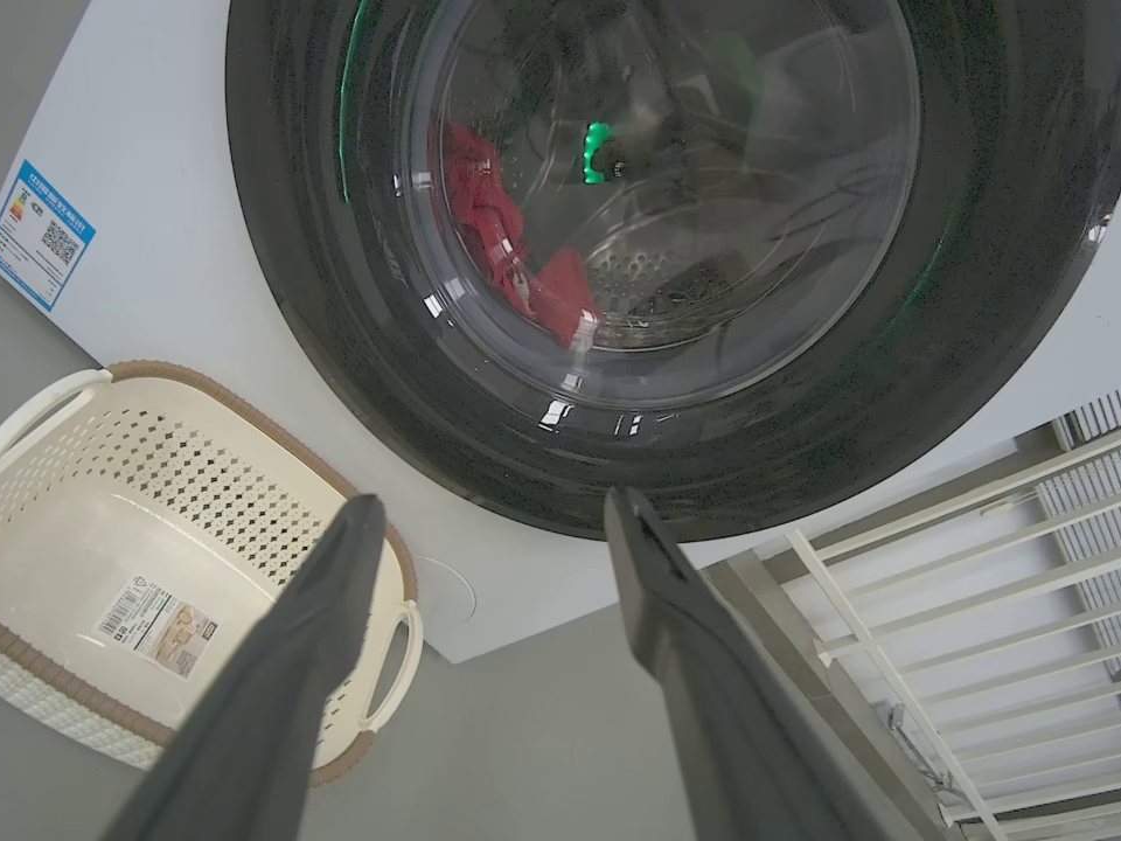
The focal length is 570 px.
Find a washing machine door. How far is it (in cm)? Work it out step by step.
Position in the image: (1003, 305)
Edge pixels: (264, 270), (1085, 270)
Apparent span = 1085 - 264 = 821 px
True span ≈ 45.4 cm
Depth = focal length × true span / apparent span = 570 × 45.4 / 821 = 31.5 cm
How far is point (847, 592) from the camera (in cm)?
149.5
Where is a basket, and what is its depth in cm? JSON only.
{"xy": [151, 467], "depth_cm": 44.8}
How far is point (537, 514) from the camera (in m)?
0.413
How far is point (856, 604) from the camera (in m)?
1.516
